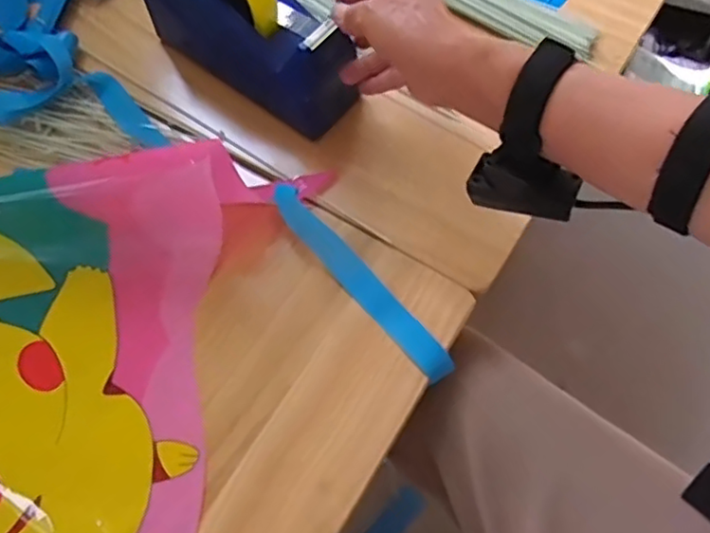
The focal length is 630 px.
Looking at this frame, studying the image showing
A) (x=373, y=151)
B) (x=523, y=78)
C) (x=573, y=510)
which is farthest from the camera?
(x=373, y=151)

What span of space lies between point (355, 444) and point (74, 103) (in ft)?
1.318

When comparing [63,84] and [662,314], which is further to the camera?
[662,314]

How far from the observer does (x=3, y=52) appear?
1.934ft

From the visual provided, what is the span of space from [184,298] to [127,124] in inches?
7.05

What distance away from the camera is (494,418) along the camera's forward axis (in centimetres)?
48.7

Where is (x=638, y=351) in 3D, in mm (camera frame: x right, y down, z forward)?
(456, 137, 1002)

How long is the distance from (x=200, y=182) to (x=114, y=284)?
0.410 ft

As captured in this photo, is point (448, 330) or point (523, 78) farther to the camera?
point (448, 330)

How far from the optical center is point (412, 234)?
0.521 meters

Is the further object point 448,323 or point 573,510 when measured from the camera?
point 448,323

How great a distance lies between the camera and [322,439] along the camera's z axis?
1.506 feet

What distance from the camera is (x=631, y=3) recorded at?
60.5 cm

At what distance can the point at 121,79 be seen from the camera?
1.950ft

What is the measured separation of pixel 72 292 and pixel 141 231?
0.264ft

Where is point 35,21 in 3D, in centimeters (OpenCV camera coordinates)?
(-31.5, -24.2, 63.1)

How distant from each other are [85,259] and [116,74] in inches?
7.73

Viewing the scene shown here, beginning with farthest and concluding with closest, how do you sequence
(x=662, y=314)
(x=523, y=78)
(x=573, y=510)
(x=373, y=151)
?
(x=662, y=314)
(x=373, y=151)
(x=573, y=510)
(x=523, y=78)

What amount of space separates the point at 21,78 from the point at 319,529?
1.602 feet

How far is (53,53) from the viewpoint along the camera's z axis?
571 millimetres

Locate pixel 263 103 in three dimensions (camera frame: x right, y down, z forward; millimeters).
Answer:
(-81, -144, 562)

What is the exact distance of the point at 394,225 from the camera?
1.719 ft

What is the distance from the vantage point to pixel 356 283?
497 millimetres
